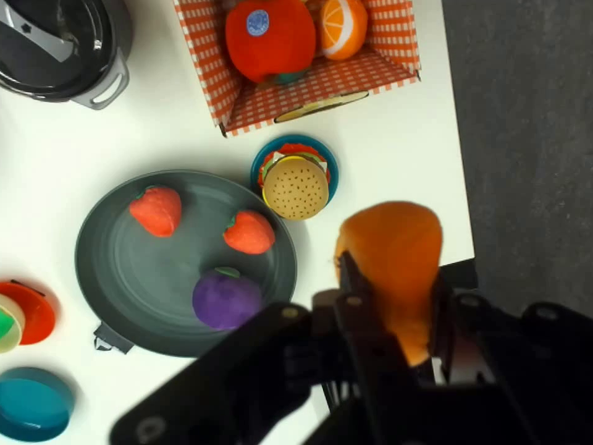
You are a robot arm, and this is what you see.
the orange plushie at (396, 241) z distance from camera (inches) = 5.8
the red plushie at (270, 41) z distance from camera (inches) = 15.1
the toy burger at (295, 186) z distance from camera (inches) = 18.3
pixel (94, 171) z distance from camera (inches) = 19.9
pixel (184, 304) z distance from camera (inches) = 22.8
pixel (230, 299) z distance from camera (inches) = 20.2
